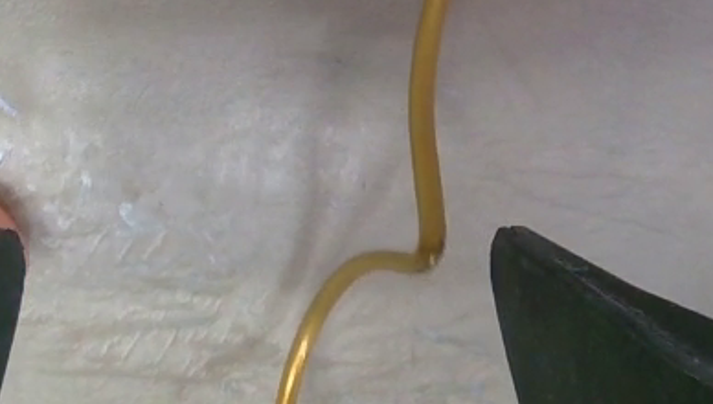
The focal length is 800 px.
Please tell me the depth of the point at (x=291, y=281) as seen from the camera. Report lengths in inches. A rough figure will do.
8
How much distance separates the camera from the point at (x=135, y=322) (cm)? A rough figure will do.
20
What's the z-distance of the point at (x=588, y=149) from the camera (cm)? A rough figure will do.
22
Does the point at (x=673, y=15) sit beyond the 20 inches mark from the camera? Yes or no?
no
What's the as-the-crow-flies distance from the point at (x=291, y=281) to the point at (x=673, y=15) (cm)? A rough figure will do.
12
